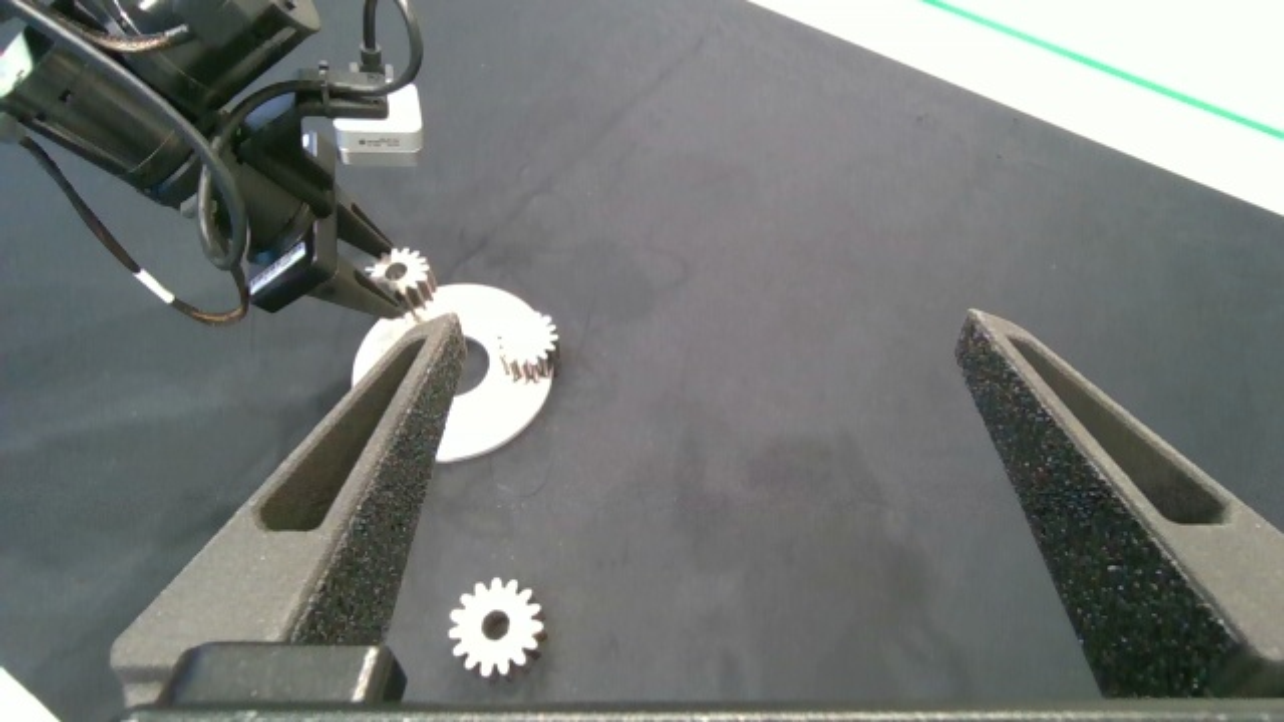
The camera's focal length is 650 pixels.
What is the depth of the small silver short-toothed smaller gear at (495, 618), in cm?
34.2
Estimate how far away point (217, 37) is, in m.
0.279
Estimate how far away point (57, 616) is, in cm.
37.8
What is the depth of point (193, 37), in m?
0.279
